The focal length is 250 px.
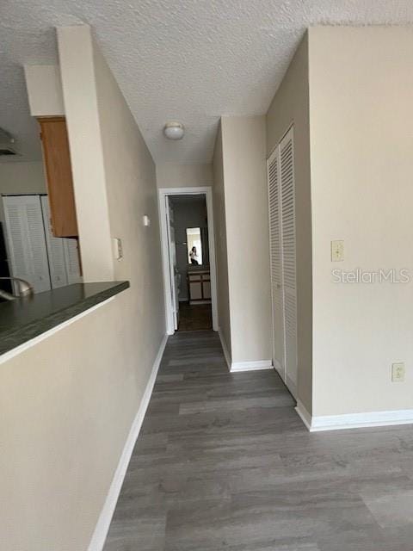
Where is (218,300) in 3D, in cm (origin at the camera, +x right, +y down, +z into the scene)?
(18, 37, 358)

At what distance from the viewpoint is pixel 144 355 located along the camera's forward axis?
2139mm

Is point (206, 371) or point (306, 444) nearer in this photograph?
point (306, 444)

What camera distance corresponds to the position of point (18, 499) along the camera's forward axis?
0.63 metres

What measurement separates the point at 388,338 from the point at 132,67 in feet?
7.81

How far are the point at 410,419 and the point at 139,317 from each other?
2.06 meters

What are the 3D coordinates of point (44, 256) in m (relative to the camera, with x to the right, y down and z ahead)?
(-2.08, -0.24, 3.15)

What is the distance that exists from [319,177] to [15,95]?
2.24m

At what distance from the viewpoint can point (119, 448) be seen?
1380 mm

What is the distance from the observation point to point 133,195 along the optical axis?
2055 mm

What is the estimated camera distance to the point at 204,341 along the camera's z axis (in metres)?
3.33

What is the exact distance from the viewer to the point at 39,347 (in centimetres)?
75

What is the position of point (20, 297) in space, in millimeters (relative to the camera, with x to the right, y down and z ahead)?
(-811, 95, 1069)

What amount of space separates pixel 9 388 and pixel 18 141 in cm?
303

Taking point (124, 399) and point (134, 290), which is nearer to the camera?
point (124, 399)

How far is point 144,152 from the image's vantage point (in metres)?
2.67

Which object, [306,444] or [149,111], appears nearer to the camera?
[306,444]

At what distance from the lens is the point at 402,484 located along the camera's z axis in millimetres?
1250

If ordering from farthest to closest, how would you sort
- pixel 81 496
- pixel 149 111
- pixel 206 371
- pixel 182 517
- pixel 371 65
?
pixel 206 371
pixel 149 111
pixel 371 65
pixel 182 517
pixel 81 496

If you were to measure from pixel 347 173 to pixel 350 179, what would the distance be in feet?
0.14

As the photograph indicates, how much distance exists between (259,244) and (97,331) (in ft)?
5.42

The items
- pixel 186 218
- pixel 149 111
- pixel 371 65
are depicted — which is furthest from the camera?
pixel 186 218

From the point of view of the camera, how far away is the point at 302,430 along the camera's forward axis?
5.36 feet
